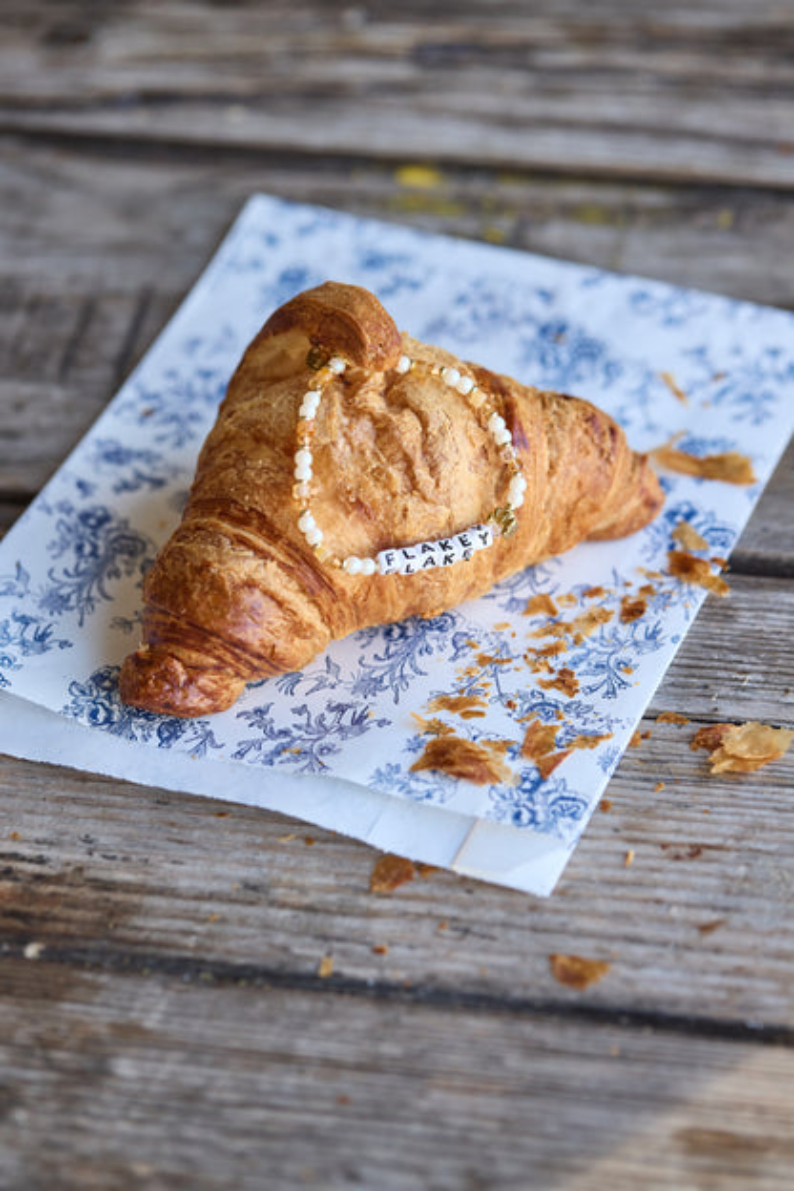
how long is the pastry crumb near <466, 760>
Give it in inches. 0.9 in
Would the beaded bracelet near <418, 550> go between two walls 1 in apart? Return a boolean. False
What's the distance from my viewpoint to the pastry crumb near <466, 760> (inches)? 19.4 in
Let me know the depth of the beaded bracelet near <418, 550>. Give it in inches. 19.7 in
